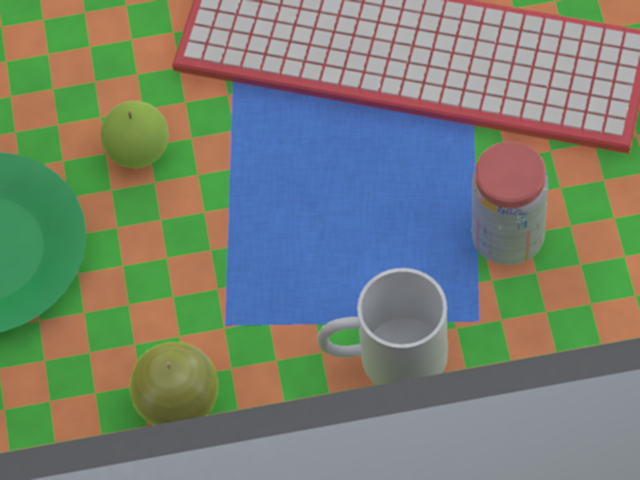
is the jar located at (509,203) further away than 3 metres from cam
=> No
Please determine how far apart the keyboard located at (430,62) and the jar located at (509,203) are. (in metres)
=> 0.24 metres
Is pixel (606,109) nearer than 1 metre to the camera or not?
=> No
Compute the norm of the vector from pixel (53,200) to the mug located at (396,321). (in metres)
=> 0.34 metres
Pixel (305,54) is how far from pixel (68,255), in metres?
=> 0.30 metres
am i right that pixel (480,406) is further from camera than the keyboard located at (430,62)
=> No
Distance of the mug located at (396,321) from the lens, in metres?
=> 2.03 metres
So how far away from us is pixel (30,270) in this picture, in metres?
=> 2.07 metres
